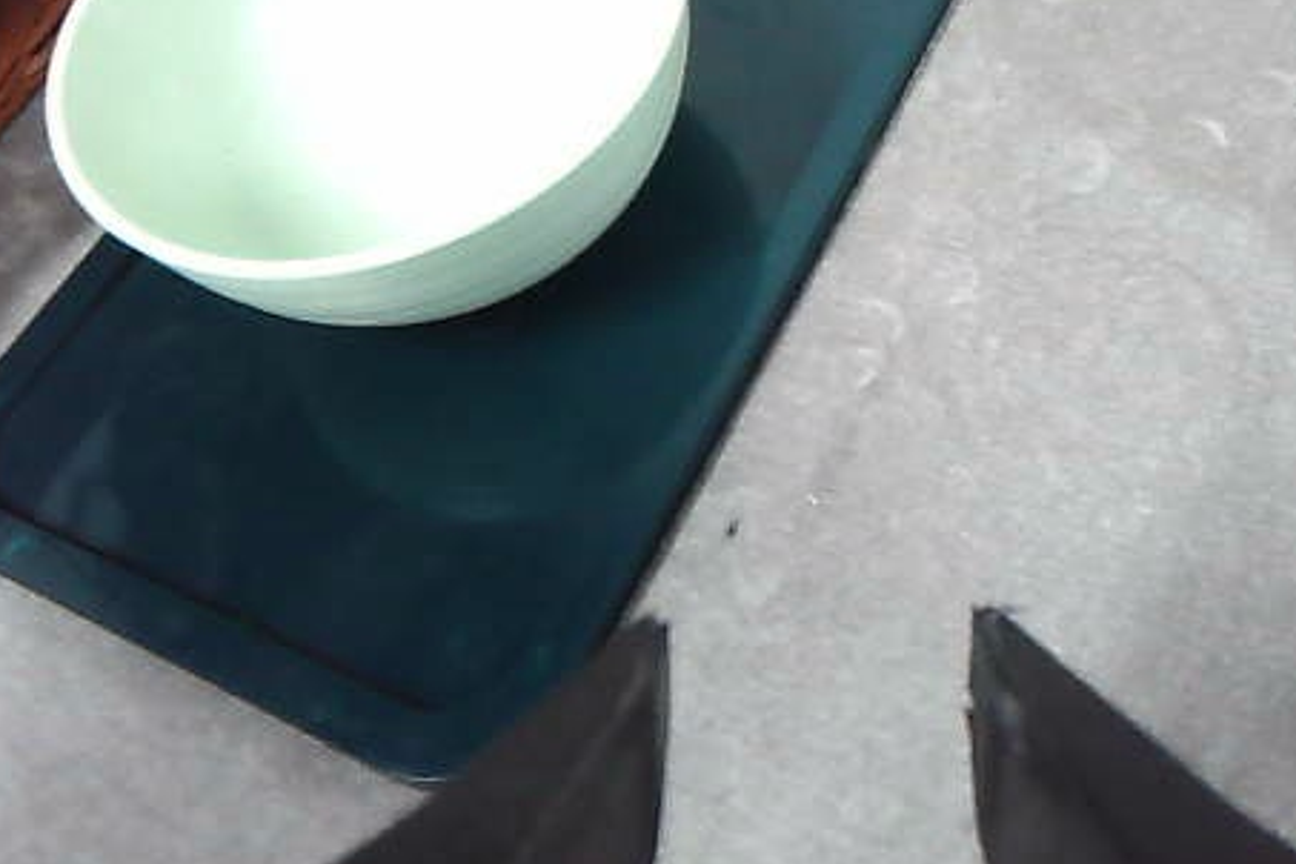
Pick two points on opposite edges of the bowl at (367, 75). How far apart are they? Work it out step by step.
True span ≈ 13.0 cm
Opposite edges: (52, 55), (685, 55)
Span in the image = 685 - 52 = 633 px
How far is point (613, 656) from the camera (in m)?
0.114
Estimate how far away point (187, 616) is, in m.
0.265
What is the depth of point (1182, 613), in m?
0.247
